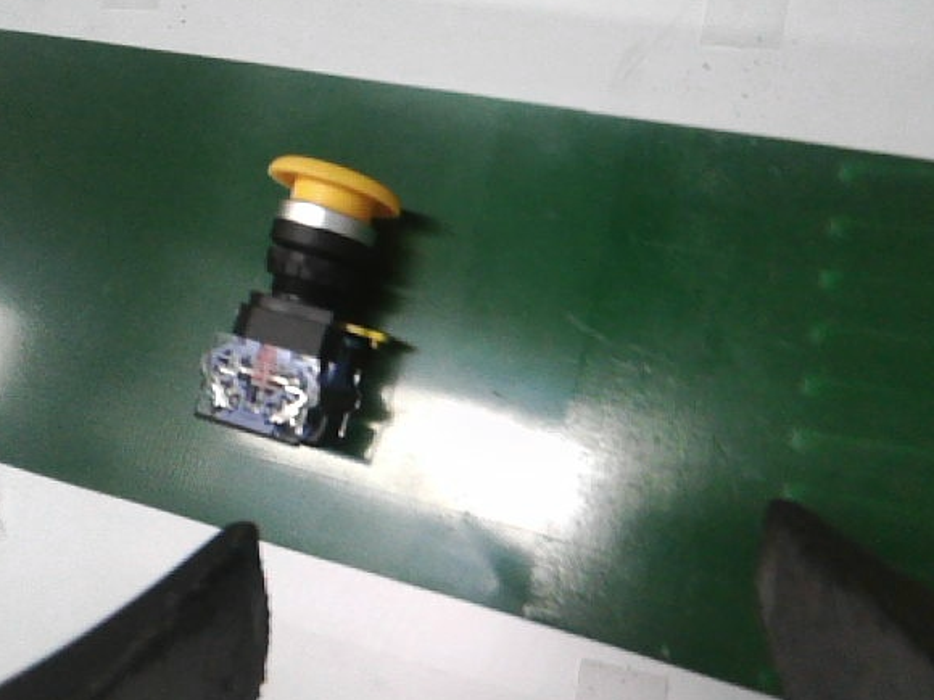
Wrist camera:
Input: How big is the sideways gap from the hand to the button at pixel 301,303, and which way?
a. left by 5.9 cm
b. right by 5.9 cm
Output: a. left by 5.9 cm
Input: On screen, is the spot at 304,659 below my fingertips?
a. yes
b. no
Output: a. yes
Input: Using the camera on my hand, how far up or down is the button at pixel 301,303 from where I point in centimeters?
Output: up by 0.8 cm
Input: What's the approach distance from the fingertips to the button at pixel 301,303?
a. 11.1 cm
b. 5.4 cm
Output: a. 11.1 cm
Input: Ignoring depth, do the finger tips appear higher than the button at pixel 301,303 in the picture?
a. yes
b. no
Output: b. no
